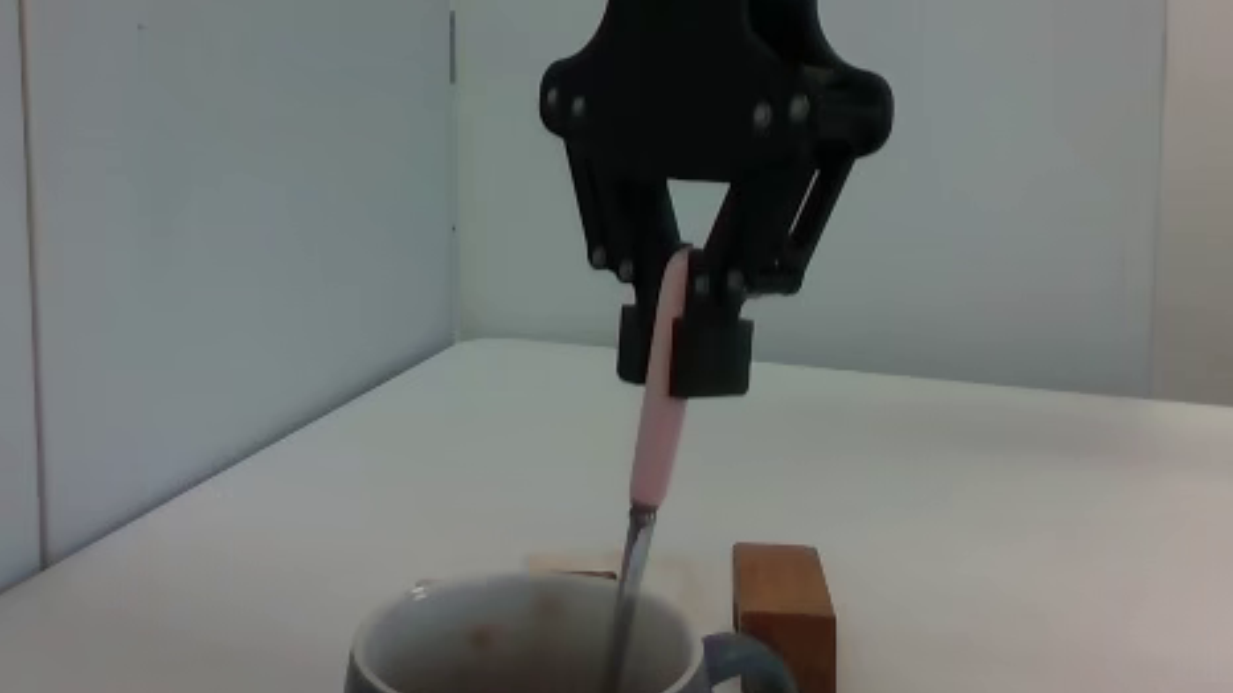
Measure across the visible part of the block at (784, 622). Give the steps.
Actual size ≈ 3.1 cm
Opposite edges: (734, 622), (834, 622)
Apparent size = 834 - 734 = 100 px
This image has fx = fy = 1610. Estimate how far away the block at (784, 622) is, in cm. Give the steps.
Distance from the camera = focal length × actual size / apparent size = 1610 × 3.1 / 100 = 49.9 cm
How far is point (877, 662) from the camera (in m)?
0.55
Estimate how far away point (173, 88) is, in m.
0.71
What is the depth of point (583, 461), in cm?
76.3
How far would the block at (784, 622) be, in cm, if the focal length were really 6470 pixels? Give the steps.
Distance from the camera = focal length × actual size / apparent size = 6470 × 3.1 / 100 = 200.6 cm
